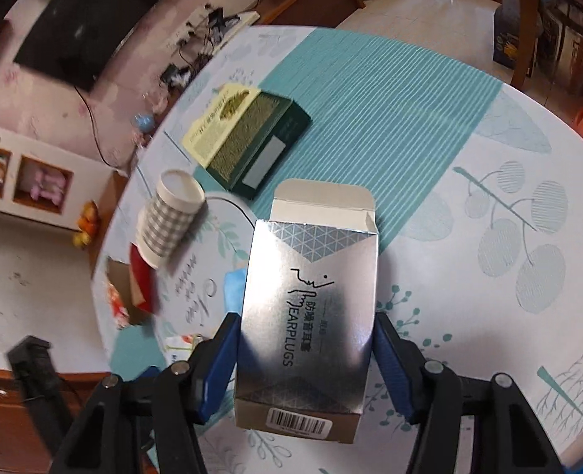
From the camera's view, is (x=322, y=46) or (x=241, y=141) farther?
(x=322, y=46)

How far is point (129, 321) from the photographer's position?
0.792ft

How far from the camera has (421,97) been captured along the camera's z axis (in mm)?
154

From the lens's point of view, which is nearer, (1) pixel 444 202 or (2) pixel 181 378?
(2) pixel 181 378

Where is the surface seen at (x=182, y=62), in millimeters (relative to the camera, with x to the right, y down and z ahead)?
(-635, -1001, 1110)

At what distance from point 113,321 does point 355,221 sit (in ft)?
1.499

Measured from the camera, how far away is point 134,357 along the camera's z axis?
0.986 ft

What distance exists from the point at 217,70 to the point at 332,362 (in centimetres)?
42.5

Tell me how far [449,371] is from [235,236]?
0.632 ft

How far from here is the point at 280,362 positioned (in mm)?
102

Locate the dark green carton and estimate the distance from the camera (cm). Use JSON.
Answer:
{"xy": [255, 147], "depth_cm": 18.9}

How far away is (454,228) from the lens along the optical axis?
0.129 m

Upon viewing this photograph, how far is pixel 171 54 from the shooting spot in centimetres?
104.5

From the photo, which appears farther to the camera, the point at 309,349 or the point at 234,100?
the point at 234,100

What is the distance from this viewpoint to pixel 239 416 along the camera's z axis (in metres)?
0.097

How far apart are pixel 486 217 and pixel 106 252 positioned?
1.946 feet

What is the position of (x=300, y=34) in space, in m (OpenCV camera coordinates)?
(0.007, -0.262, 0.251)

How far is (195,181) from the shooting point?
0.262 metres
